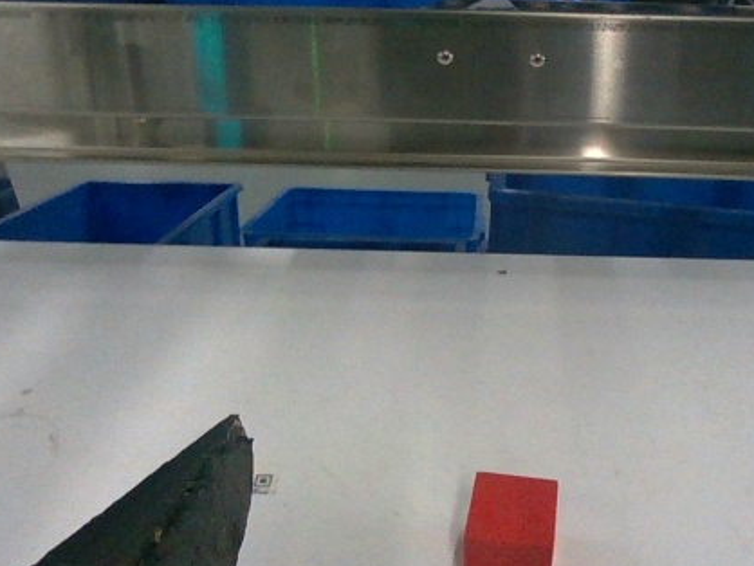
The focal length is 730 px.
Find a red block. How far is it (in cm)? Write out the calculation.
Location: (509, 539)
Opposite edges: (466, 531), (552, 540)
Apparent size = sqrt((552 - 466)**2 + (540 - 531)**2) = 86 px
Physical size ~ 3.4 cm
Depth = focal length * physical size / apparent size = 730 * 3.4 / 86 = 28.9 cm
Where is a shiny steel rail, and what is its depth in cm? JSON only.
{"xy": [753, 91], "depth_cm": 45.5}
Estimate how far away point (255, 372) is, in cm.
42.6
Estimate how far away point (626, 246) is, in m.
0.84
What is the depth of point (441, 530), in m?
0.33
